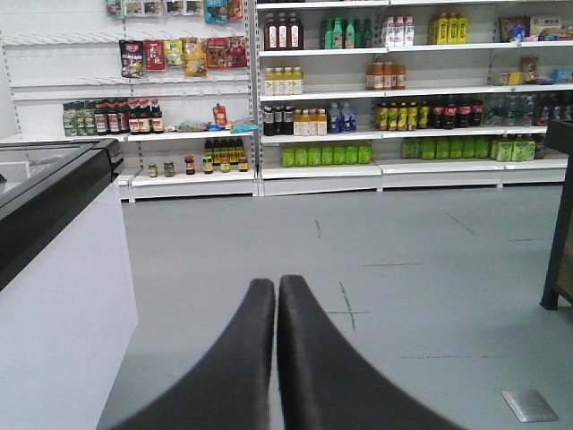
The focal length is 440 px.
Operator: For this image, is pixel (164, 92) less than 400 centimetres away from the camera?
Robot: Yes.
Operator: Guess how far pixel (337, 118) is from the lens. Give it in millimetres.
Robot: About 3188 millimetres.
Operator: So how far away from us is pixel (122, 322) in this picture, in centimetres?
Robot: About 105 centimetres.
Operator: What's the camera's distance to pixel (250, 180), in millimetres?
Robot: About 3165 millimetres.
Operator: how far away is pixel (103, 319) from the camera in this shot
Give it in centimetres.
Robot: About 93 centimetres.
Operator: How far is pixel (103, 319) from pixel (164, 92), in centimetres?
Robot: About 263 centimetres.
